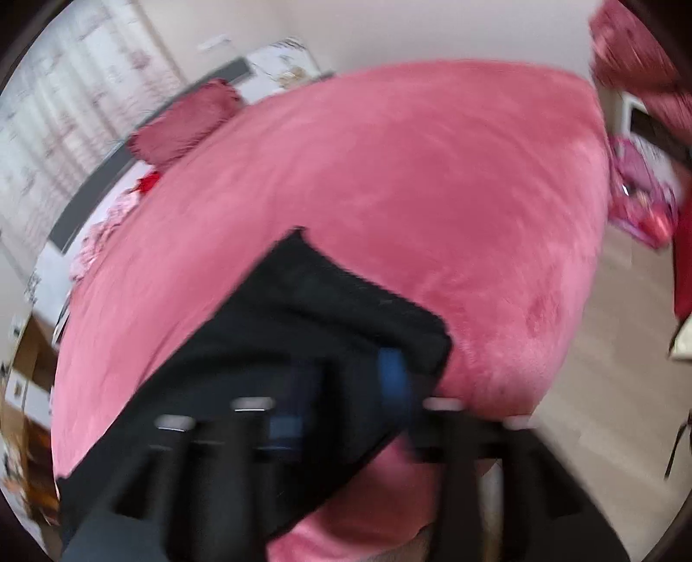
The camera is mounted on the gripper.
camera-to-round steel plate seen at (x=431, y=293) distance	no round steel plate in view
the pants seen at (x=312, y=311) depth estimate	16.9 cm
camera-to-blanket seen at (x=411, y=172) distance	25.3 cm
